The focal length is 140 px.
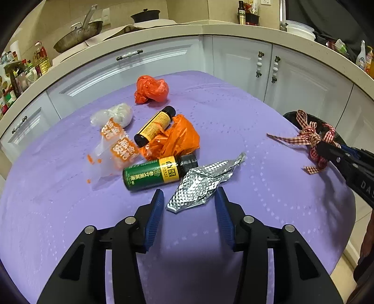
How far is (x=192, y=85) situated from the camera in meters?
0.284

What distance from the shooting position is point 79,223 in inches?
4.23

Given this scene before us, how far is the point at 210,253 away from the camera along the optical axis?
0.092 meters

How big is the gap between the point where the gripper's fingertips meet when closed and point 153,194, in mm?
34

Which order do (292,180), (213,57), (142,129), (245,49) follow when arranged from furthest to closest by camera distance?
(213,57)
(245,49)
(142,129)
(292,180)

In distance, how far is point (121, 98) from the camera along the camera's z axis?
0.943 ft

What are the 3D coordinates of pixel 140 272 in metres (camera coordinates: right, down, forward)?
(-0.040, 0.093, 0.083)

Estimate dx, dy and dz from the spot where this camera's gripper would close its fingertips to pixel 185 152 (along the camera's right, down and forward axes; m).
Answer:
(-0.004, -0.039, 0.007)

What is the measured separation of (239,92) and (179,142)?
0.655ft

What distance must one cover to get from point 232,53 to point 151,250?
748mm

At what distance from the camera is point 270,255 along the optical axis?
0.082 m

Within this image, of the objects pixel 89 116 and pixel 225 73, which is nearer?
pixel 89 116

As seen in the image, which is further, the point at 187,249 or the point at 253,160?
the point at 253,160

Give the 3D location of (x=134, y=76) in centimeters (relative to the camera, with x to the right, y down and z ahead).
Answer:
(-24.6, -36.5, 54.0)

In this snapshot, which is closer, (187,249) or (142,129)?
(187,249)

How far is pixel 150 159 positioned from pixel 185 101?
0.139 m

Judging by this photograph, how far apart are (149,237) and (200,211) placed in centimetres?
5.6

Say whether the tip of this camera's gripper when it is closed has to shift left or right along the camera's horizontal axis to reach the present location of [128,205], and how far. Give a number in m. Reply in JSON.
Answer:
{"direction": "left", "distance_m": 0.058}

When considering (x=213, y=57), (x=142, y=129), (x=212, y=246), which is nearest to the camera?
(x=212, y=246)

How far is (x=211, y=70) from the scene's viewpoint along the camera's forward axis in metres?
0.710

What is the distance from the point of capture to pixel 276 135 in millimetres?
168

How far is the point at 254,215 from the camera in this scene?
0.357 feet

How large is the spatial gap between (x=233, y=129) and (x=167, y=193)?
0.114 m

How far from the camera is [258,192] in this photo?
12.2 cm

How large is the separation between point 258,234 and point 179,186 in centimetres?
7.7

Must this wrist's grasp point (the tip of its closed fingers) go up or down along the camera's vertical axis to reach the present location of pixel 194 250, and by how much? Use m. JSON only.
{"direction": "down", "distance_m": 0.038}

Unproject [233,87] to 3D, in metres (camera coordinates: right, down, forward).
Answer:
(0.098, -0.154, 0.279)
